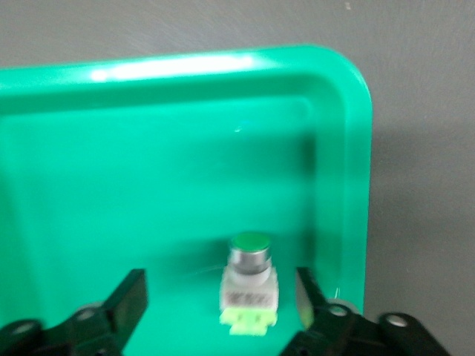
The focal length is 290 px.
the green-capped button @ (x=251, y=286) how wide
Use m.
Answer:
~0.038 m
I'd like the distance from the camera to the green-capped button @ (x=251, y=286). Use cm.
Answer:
~18.7 cm
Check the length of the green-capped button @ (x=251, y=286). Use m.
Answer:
~0.068 m
